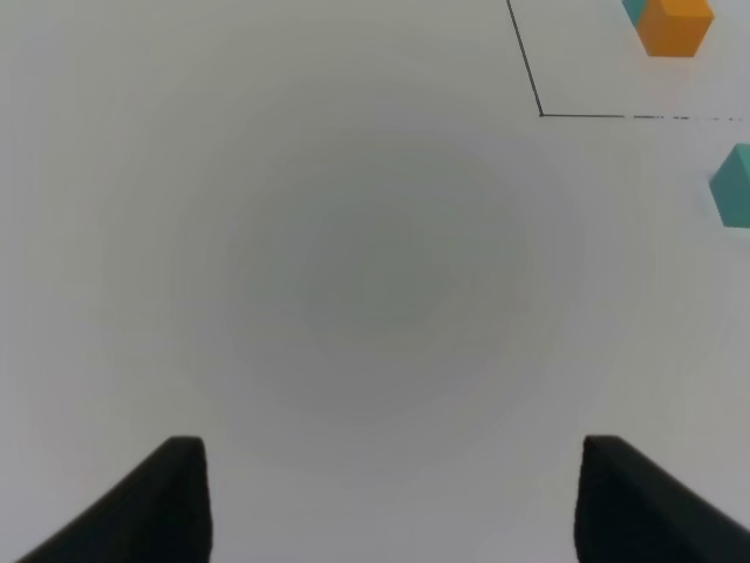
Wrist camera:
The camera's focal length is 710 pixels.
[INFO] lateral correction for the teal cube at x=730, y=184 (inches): right: 8
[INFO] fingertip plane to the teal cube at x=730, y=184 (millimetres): 299
